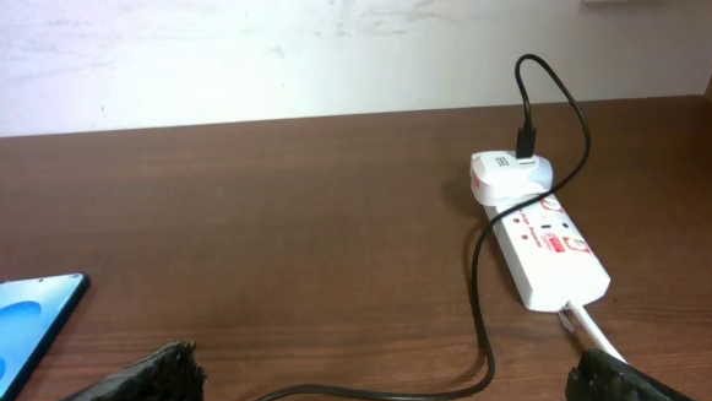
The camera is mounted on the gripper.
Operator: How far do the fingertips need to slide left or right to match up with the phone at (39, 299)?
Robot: Left: 0.277m
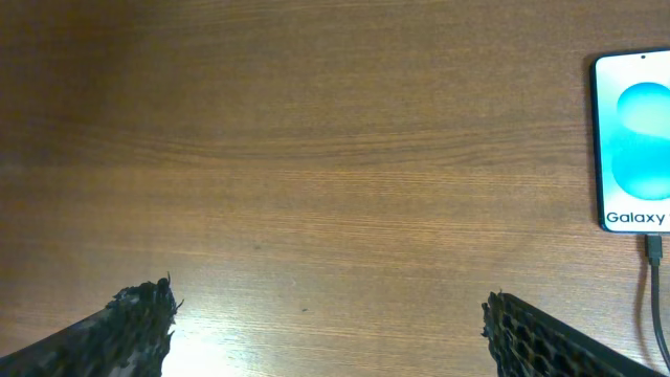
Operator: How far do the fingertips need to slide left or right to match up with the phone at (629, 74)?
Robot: Right: 0.262m
